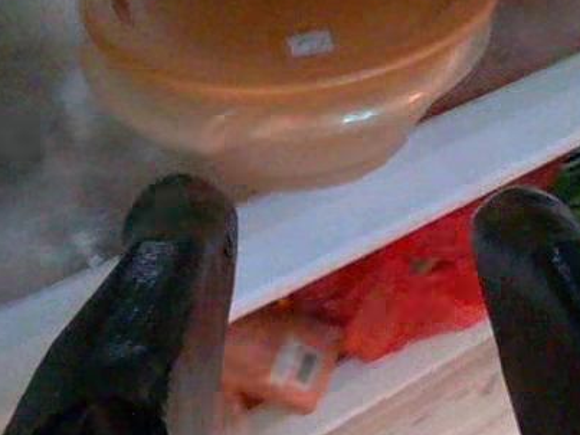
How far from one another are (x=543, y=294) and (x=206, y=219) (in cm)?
4.8

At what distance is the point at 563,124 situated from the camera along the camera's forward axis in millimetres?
192

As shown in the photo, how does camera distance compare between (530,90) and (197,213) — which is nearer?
(197,213)

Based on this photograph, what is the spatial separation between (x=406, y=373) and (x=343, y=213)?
203 millimetres

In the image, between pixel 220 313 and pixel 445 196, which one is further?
pixel 445 196

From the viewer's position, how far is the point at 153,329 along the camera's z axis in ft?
0.209

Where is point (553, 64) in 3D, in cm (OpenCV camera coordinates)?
(10.0, -5.8, 21.1)

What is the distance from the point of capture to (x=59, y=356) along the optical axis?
0.212 feet

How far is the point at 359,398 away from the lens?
34.1 cm

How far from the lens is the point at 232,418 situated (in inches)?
12.97

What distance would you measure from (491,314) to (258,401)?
0.805ft

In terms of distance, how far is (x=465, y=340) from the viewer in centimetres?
34.3

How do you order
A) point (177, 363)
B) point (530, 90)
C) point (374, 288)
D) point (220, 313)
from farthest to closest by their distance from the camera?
point (374, 288)
point (530, 90)
point (220, 313)
point (177, 363)

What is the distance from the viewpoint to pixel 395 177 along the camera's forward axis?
0.592 feet

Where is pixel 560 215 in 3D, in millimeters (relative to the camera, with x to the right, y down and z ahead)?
(41, 0, 86)

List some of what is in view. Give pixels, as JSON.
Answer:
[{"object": "orange-lidded container", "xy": [310, 42]}]

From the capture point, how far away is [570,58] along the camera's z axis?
8.15 inches

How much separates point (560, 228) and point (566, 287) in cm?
1.5
